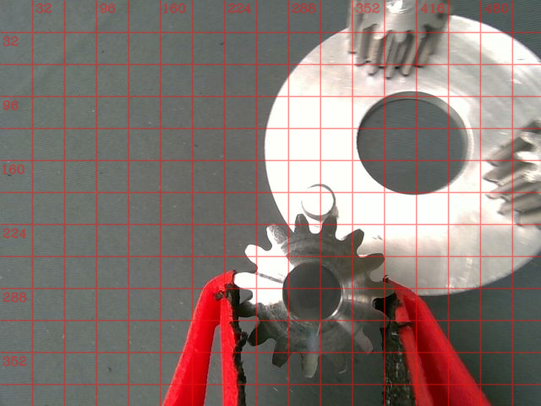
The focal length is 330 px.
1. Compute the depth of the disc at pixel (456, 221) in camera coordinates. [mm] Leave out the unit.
139
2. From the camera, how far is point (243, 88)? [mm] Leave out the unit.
171
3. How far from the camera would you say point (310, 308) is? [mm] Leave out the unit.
80
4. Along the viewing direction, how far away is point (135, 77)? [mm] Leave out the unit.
181
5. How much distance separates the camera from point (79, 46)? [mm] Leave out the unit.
191
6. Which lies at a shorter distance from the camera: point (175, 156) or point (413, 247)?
point (413, 247)
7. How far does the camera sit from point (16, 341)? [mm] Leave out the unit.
164
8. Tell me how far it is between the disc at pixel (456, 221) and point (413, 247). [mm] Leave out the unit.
21
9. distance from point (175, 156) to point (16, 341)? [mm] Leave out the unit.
123
